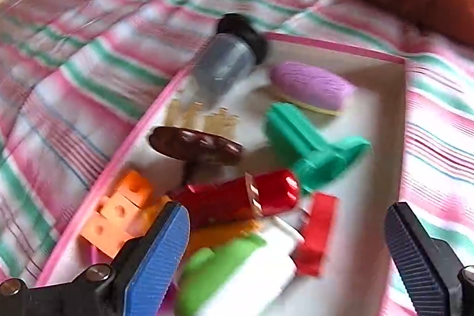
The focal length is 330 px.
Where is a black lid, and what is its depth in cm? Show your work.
Pixel: (234, 25)
Edges: (221, 17), (267, 53)
Size in pixels = sqrt((267 - 221)^2 + (53 - 17)^2) = 58 px
Real size: about 5.4 cm
Distance from the camera = focal length * real size / size in pixels = 330 * 5.4 / 58 = 30.7 cm
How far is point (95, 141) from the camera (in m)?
0.263
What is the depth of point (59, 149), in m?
0.252
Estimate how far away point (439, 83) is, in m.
0.305
